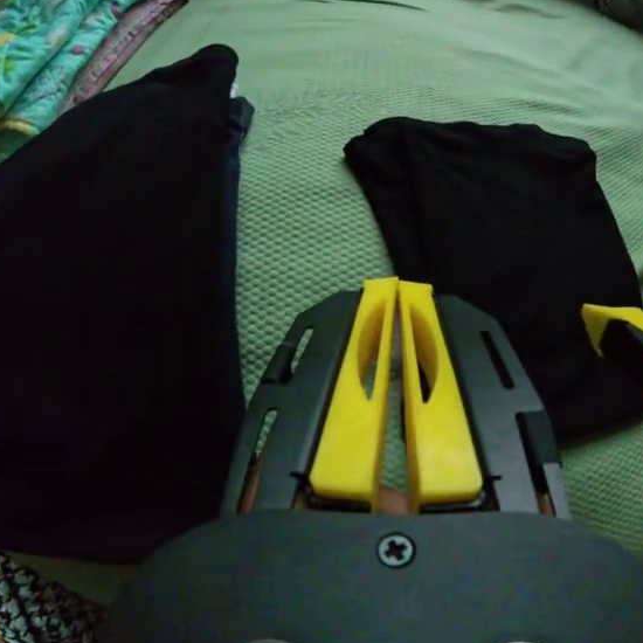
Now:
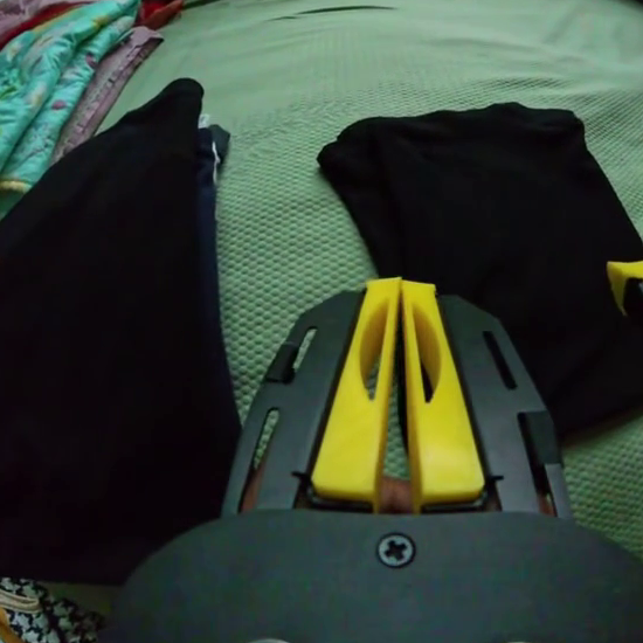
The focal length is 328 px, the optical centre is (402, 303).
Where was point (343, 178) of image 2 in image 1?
[367, 172]
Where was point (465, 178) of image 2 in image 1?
[484, 191]
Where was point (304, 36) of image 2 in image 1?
[335, 23]
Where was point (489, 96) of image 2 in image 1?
[510, 114]
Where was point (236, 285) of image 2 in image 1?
[251, 263]
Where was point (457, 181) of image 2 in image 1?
[476, 193]
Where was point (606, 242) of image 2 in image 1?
[603, 270]
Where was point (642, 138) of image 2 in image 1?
out of view
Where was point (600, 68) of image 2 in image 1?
[614, 102]
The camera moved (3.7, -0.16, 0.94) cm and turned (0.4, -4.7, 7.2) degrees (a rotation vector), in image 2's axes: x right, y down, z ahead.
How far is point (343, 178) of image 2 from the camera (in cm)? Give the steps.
Match in image 1: (367, 172)
Lens distortion: too large to triangulate
Depth ≈ 34.1 cm
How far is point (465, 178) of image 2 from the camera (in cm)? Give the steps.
Match in image 1: (484, 191)
Lens distortion: too large to triangulate
Depth ≈ 34.2 cm
